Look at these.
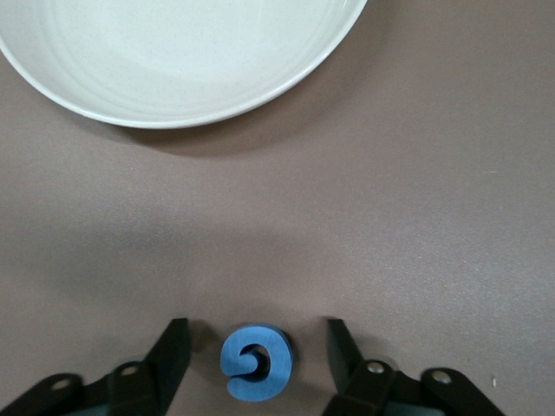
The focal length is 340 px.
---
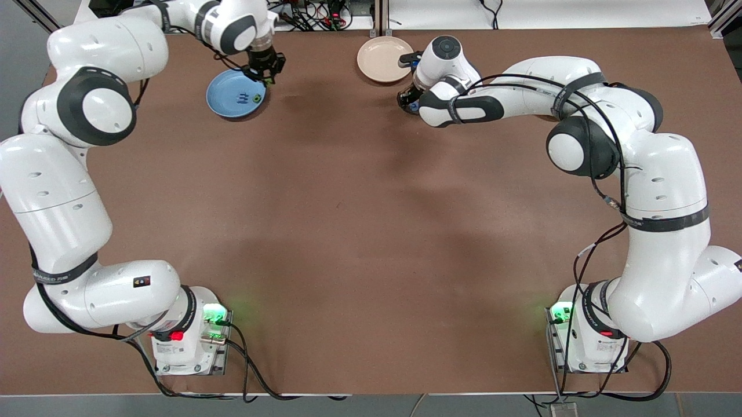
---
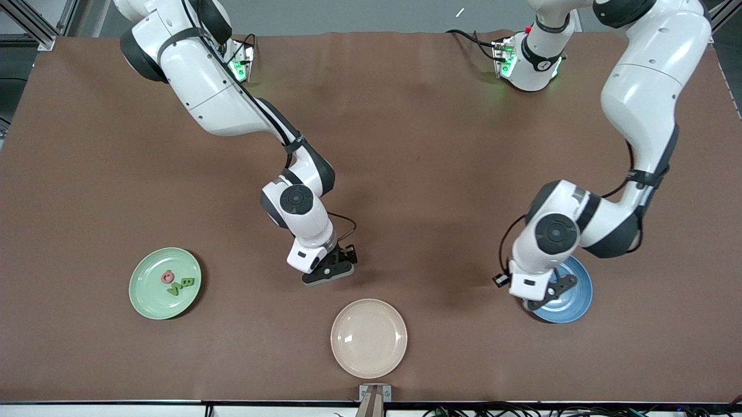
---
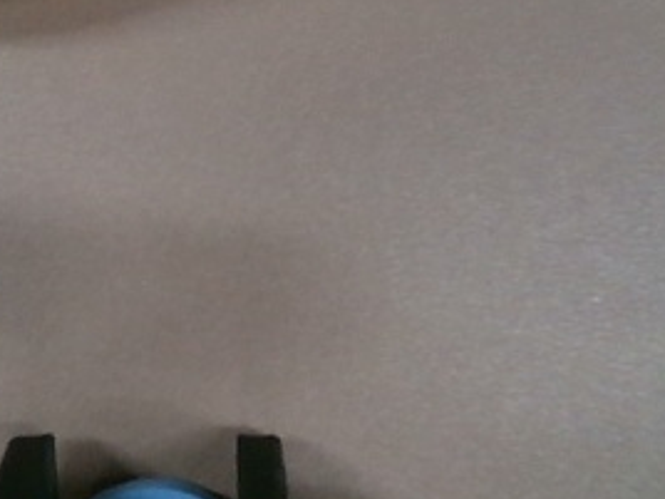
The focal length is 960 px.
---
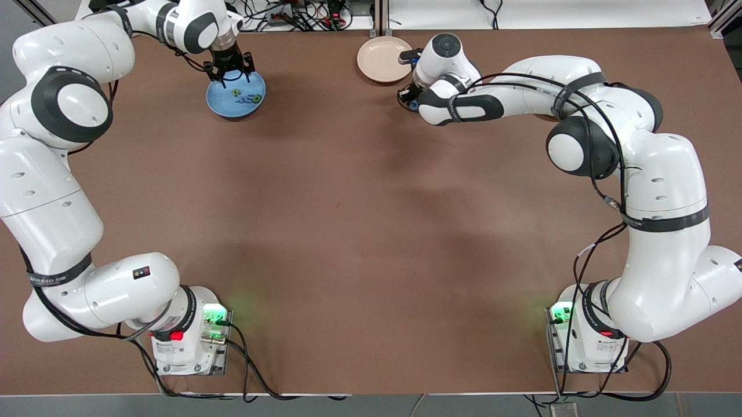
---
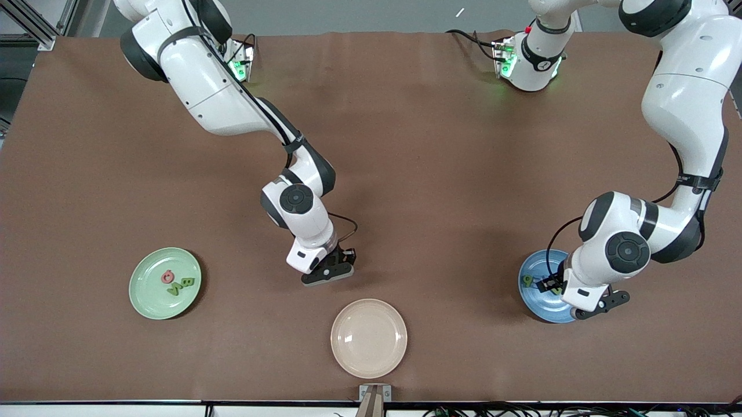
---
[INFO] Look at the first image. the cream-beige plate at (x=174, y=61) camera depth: 18 centimetres.
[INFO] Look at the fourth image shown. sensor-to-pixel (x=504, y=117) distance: 17 centimetres.
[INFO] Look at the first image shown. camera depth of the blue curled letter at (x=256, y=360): 15 centimetres.
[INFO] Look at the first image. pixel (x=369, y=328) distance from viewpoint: 15 centimetres.
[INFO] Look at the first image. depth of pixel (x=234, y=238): 16 centimetres.
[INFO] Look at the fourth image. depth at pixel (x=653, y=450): 17 centimetres.
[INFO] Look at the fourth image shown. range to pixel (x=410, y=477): 17 centimetres.
